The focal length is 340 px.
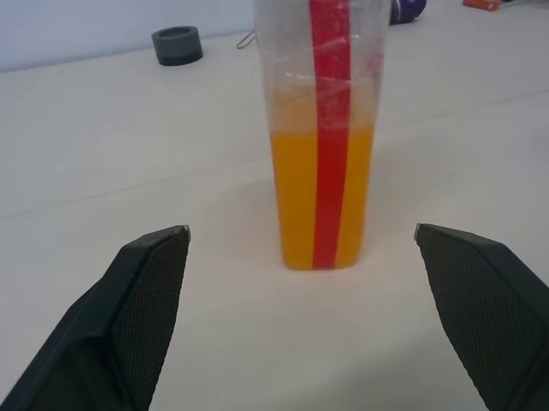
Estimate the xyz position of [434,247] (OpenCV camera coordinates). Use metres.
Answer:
(0.043, 0.011, 0.093)

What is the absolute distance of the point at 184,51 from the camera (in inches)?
17.45

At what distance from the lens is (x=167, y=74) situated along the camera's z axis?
16.77 inches

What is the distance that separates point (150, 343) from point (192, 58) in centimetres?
45.4

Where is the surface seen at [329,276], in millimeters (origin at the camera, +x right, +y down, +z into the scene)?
(26, 35, 171)

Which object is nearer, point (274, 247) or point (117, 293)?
point (117, 293)

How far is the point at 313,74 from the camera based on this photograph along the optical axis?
0.122m

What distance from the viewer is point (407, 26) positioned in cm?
49.7

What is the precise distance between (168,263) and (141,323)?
19mm

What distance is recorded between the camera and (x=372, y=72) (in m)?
0.125

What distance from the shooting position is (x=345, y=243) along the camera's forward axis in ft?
0.539

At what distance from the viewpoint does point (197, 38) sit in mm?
455

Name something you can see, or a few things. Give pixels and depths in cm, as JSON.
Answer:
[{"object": "orange drink", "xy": [297, 193], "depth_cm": 14.7}, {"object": "bottle", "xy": [324, 128], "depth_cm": 13.0}]

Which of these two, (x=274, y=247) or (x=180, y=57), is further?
(x=180, y=57)

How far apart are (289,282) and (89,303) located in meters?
0.117

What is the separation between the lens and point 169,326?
8.3 centimetres

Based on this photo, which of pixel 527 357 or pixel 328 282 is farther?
pixel 328 282

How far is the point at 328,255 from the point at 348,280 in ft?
0.053
